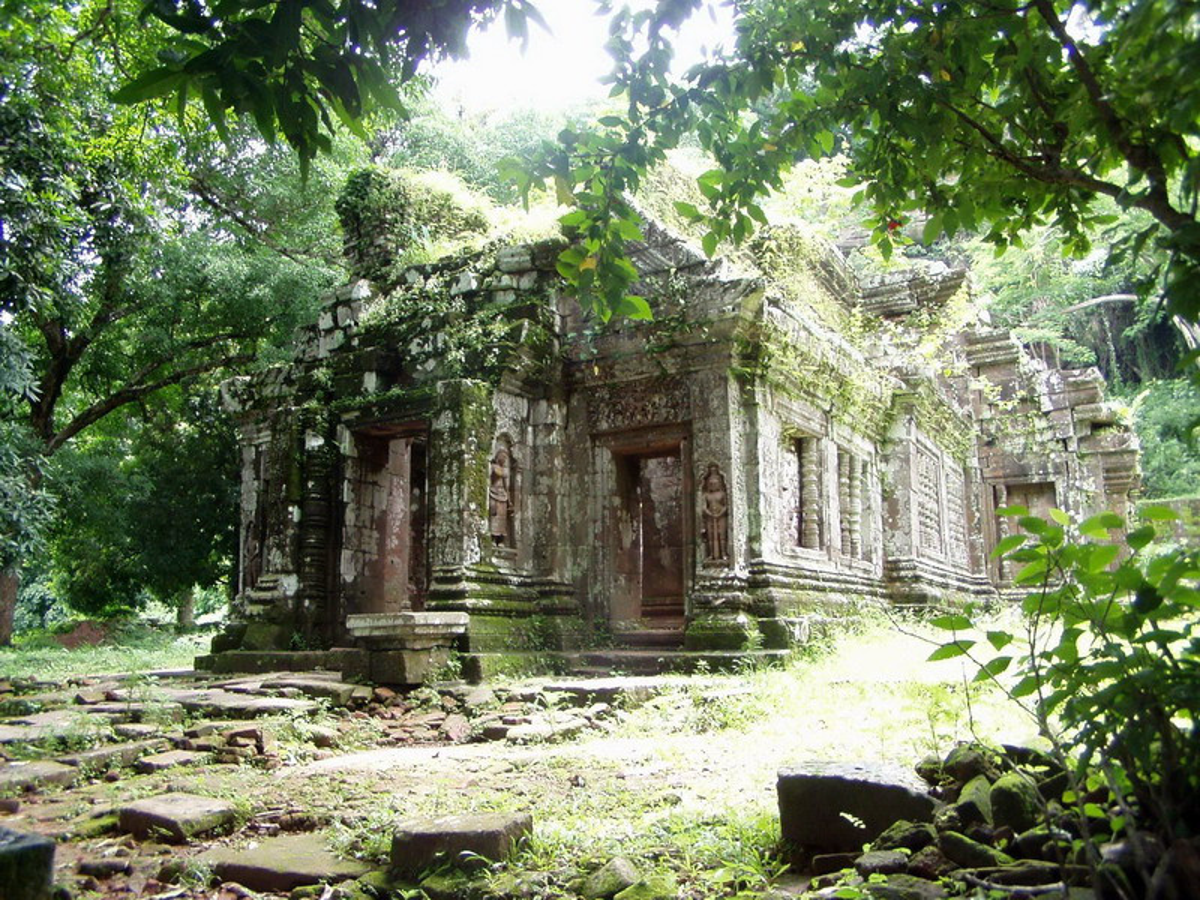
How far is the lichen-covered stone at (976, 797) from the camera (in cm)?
346.1
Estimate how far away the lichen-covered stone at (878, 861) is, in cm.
318.8
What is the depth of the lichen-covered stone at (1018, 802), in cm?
337.9
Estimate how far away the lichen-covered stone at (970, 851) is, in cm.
314.5
